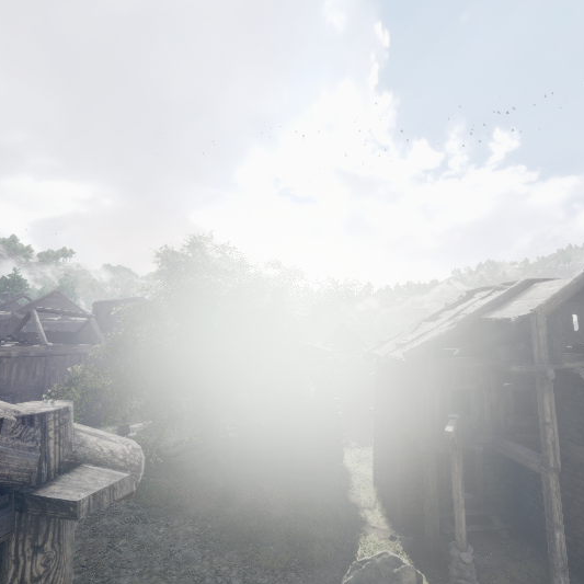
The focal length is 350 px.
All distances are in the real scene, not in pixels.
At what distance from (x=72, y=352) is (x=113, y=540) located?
21.4 meters

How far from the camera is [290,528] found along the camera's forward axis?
525 inches

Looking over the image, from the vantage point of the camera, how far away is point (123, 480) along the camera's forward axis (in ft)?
9.19

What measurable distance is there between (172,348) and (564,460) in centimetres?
1474

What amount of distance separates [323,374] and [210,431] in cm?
663

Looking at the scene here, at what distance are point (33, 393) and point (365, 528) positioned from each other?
26.1 m

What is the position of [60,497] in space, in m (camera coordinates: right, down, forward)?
(-1.53, 1.37, 2.50)

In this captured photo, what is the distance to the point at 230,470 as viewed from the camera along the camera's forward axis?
1594 centimetres

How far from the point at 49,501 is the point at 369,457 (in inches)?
949

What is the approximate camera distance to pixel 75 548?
12.0 m

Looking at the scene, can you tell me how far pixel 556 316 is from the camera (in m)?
15.5

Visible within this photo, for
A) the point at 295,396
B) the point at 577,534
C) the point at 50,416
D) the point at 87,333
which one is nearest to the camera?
the point at 50,416

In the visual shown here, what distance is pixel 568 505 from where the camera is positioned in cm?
1198

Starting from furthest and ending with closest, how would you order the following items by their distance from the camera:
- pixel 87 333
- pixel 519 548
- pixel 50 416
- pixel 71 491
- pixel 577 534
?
pixel 87 333 → pixel 519 548 → pixel 577 534 → pixel 50 416 → pixel 71 491

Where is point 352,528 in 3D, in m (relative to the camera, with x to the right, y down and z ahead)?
(2.39, 9.11, 14.02)

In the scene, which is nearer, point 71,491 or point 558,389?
point 71,491

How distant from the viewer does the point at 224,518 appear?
14.3 m

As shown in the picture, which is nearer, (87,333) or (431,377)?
(431,377)

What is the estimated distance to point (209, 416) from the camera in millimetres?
13212

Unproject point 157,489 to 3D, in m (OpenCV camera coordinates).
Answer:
(-5.96, 8.79, 16.58)

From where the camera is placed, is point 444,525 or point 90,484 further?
point 444,525

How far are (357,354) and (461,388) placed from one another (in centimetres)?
2403

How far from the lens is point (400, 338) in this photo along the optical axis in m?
16.3
